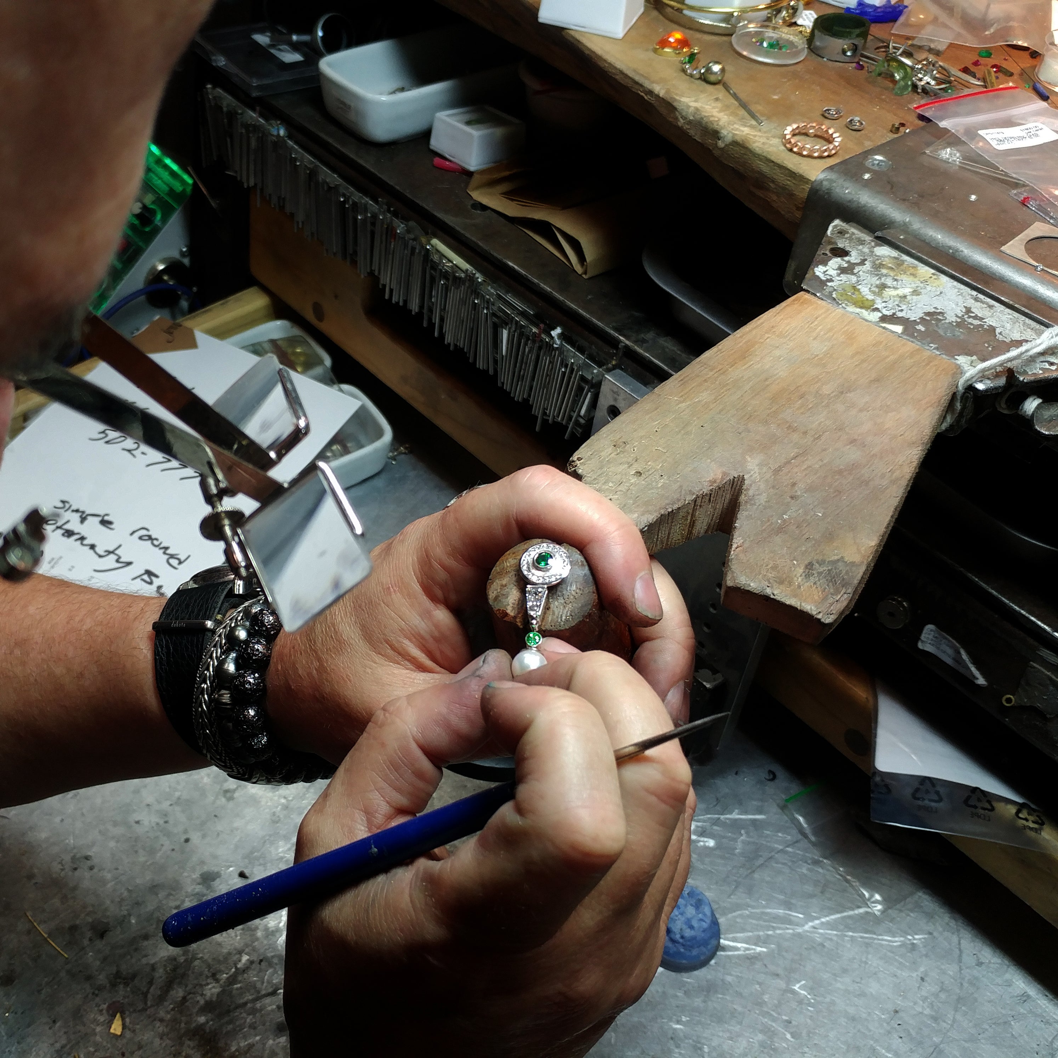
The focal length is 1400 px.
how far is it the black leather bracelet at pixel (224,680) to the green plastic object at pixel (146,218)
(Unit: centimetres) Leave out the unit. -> 39.4
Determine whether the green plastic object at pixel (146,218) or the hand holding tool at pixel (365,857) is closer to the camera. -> hand holding tool
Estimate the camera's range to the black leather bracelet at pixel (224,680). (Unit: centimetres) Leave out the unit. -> 49.2
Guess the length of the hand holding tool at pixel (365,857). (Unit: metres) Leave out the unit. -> 0.168
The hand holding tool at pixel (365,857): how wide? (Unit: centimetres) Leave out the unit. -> 1.0
